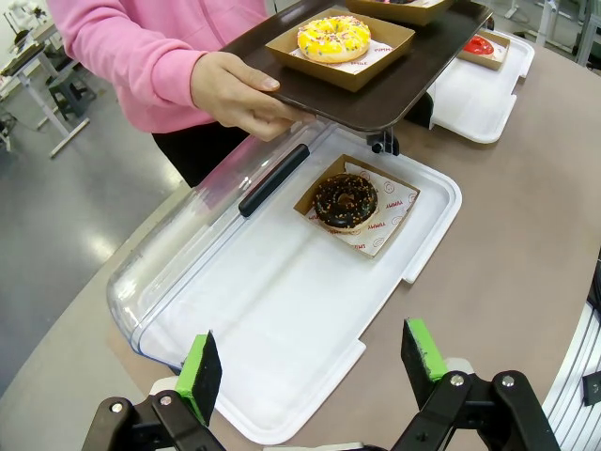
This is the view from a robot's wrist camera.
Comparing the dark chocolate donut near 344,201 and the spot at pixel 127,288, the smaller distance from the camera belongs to the spot at pixel 127,288.
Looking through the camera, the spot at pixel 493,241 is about 44.7 centimetres away.
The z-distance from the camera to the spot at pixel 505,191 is 48.3 centimetres.
